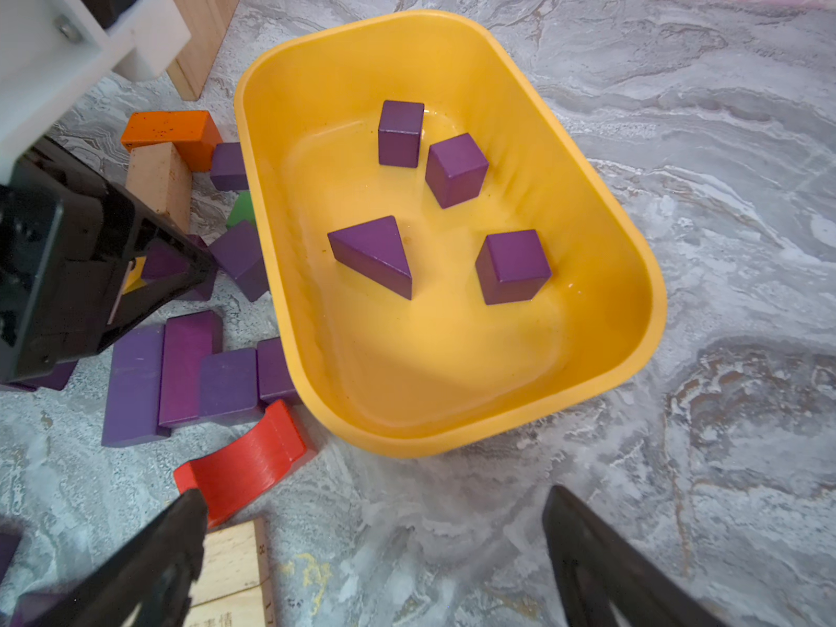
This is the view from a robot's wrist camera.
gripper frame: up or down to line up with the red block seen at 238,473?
down
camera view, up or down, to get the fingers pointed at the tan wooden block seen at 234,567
down
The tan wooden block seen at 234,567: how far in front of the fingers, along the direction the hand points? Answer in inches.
1.2 inches
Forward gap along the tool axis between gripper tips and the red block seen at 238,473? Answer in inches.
2.4 inches
